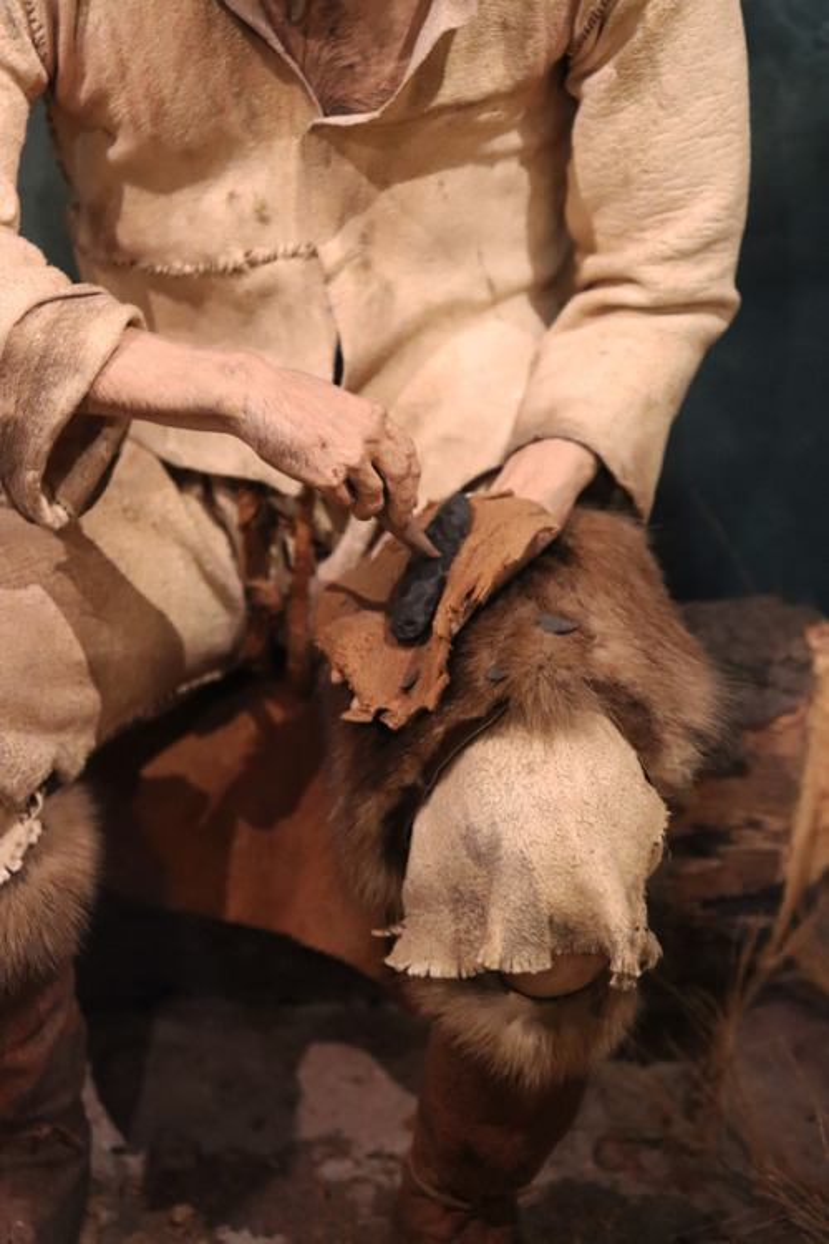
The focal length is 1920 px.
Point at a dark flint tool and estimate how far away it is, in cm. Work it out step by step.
Position in the image: (430, 571)
Edge pixels: (400, 641), (463, 493)
Size in pixels = sqrt((463 - 400)^2 + (641 - 493)^2) = 161 px
Real size: about 10.0 cm
Depth = focal length * real size / size in pixels = 1920 * 10.0 / 161 = 119.3 cm
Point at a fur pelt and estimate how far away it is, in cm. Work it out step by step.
Position in the image: (538, 689)
Edge pixels: (332, 828), (670, 602)
Size in pixels = sqrt((670 - 332)^2 + (828 - 602)^2) = 407 px
Real size: about 25.0 cm
Depth = focal length * real size / size in pixels = 1920 * 25.0 / 407 = 117.9 cm
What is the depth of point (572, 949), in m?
1.105
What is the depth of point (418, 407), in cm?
137.5
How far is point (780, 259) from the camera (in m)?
1.579
